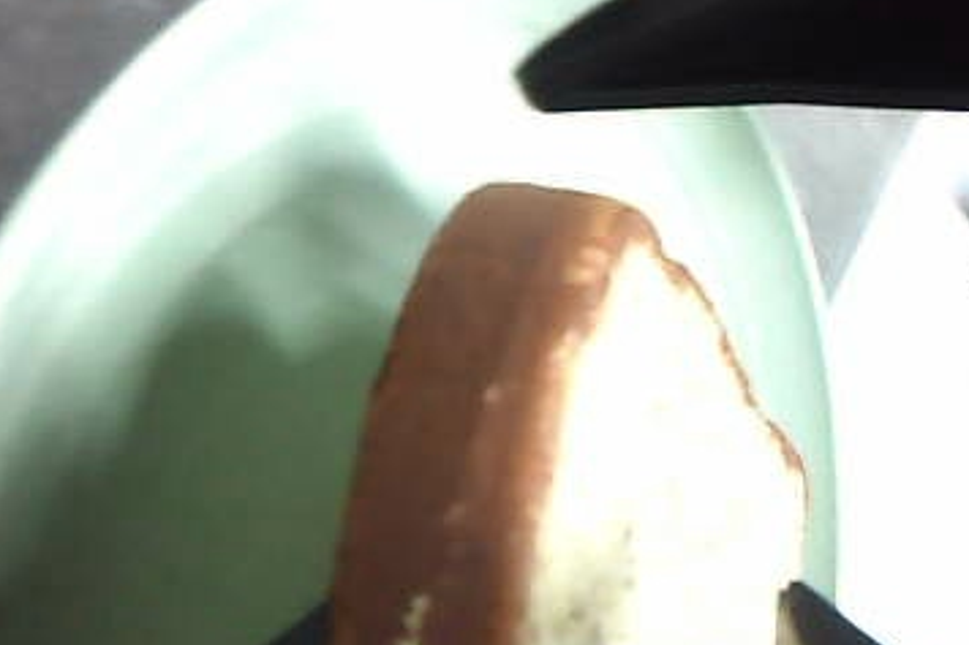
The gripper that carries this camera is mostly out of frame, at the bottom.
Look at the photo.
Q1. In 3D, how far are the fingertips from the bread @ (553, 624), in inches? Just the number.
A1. 1.2

